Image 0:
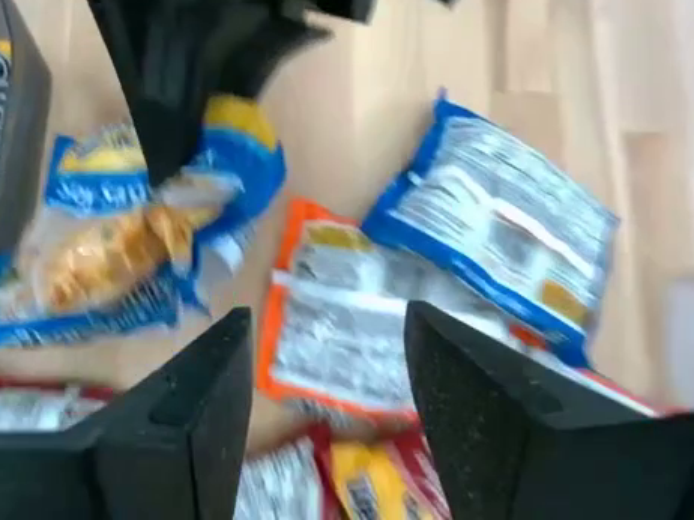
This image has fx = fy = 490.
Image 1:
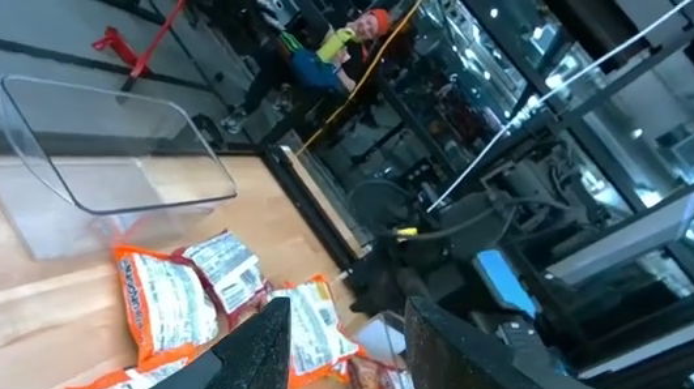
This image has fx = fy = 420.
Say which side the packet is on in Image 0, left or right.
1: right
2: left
1
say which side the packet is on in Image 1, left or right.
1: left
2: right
1
